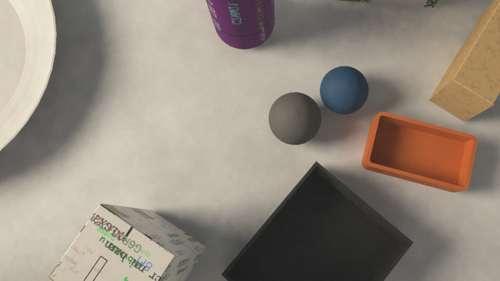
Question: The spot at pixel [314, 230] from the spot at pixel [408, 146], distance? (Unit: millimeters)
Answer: 105

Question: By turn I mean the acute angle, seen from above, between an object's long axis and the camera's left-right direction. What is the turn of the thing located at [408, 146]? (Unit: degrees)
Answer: 16

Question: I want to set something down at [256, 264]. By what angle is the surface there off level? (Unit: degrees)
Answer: 0

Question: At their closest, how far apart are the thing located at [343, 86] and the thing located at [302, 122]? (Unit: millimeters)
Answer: 6

